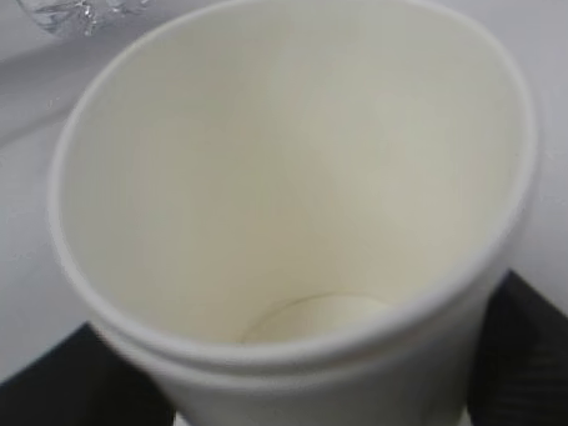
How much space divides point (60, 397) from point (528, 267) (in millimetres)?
148

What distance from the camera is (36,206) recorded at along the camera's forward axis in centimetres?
26.2

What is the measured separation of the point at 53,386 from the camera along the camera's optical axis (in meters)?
0.08

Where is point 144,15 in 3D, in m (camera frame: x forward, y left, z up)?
(0.383, 0.087, 0.123)

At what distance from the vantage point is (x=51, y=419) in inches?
2.92

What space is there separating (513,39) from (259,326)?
199 mm

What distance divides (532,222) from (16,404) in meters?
0.17

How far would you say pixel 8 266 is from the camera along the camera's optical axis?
23.8cm

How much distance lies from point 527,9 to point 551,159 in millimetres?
119

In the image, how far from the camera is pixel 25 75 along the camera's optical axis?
354mm

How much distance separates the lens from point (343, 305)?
0.17m

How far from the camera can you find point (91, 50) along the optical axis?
36.1cm

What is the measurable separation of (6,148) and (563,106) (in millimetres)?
251

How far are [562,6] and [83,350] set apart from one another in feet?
0.95

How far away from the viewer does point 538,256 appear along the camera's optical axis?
0.19 meters

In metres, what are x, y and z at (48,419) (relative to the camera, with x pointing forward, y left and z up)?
(0.074, 0.027, -0.023)

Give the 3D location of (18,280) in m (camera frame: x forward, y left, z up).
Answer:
(0.232, 0.095, -0.024)

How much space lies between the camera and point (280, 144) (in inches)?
5.17
